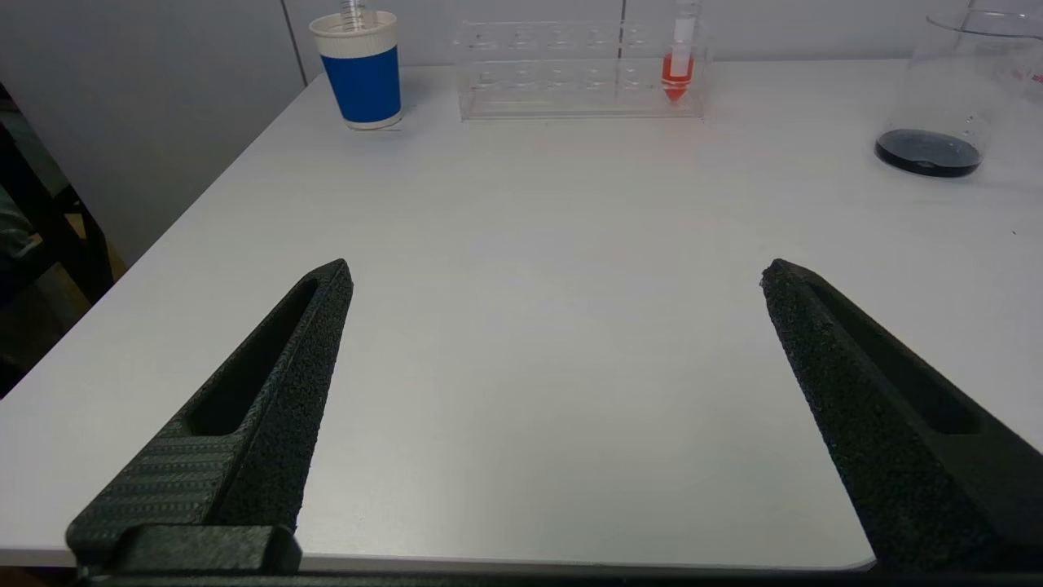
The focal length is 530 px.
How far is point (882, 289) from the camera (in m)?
0.314
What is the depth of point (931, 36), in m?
0.388
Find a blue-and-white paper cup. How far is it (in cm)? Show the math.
Pixel: (360, 51)
Edges: (328, 73), (398, 69)
Size in pixels = √((398 − 328)² + (73 − 69)²) = 70 px
Physical size ≈ 6.3 cm
Depth = focal length × physical size ÷ size in pixels = 530 × 6.3 ÷ 70 = 47.7 cm
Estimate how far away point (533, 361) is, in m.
0.281
